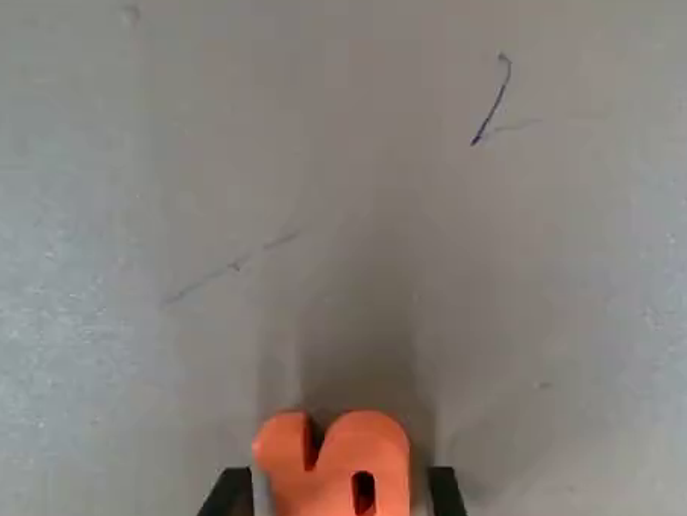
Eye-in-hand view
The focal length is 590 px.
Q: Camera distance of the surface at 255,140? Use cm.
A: 14.3
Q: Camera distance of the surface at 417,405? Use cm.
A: 15.3
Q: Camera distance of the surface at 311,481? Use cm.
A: 14.8
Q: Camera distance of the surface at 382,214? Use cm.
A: 14.3
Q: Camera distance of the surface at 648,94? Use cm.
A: 13.1
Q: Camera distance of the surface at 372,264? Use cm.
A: 14.6
